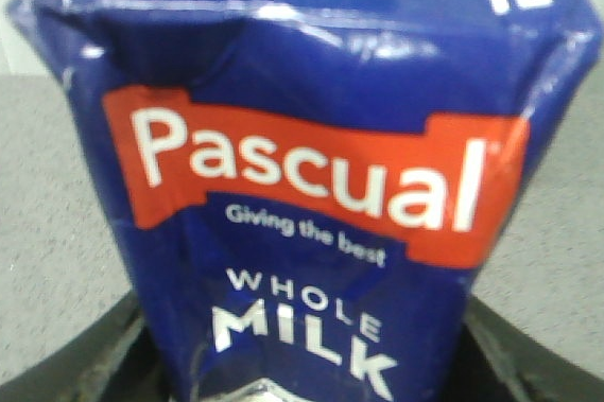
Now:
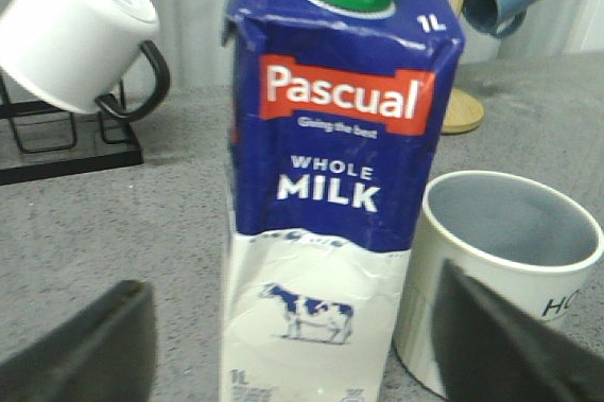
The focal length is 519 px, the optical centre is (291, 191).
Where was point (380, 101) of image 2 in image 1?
moved
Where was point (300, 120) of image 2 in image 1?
moved
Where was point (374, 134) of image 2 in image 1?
moved
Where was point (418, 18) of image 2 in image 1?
moved
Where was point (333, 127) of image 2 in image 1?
moved
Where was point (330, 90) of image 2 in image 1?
moved
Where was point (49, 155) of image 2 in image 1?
hidden
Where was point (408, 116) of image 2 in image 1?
moved
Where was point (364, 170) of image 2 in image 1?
moved
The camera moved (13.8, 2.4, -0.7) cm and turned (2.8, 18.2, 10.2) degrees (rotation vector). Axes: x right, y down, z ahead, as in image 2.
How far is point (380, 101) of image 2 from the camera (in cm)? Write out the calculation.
Match in image 1: it moved, so can't triangulate
Depth by eye ≈ 16.4 cm
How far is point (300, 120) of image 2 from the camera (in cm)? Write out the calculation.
Match in image 1: it moved, so can't triangulate
Depth by eye ≈ 16.9 cm
